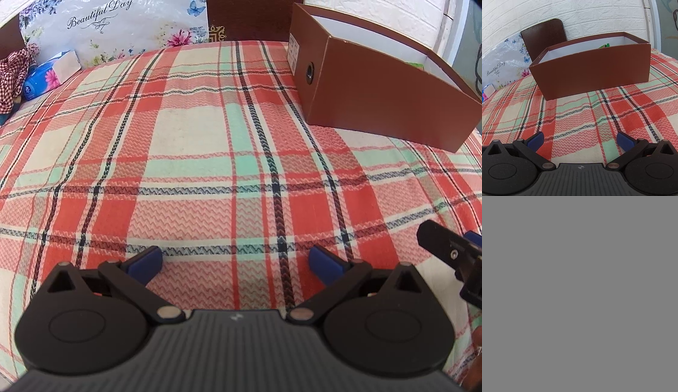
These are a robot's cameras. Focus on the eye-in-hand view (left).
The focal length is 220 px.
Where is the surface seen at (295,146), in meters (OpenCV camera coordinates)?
(0.058, -0.046, 0.208)

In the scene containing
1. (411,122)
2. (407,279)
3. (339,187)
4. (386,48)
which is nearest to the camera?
(407,279)

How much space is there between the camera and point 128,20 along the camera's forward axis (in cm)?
32.8

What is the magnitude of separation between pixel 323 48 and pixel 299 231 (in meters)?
0.161

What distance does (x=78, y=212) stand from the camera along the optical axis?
16.2 centimetres

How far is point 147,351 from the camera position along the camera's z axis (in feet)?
0.141

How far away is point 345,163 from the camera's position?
0.197 m

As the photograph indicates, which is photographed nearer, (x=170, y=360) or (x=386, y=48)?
(x=170, y=360)

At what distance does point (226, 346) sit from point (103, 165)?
0.669ft

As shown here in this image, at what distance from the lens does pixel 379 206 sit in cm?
16.5

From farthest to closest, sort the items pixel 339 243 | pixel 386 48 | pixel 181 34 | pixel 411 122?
pixel 181 34 > pixel 386 48 > pixel 411 122 > pixel 339 243

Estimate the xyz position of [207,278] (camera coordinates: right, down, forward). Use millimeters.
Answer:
(-17, 53, 136)

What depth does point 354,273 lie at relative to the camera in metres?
0.078

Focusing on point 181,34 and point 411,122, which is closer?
point 411,122

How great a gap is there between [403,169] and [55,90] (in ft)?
1.994

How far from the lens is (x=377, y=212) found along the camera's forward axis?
0.163 metres

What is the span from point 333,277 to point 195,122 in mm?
198

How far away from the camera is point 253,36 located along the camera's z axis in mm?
401

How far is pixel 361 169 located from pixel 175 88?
0.813 feet

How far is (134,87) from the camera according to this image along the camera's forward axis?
0.280 meters

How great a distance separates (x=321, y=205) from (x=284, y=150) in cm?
6.6

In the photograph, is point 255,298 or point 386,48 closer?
point 255,298

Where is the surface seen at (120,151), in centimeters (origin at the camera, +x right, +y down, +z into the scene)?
(-11.7, -4.5, 20.4)
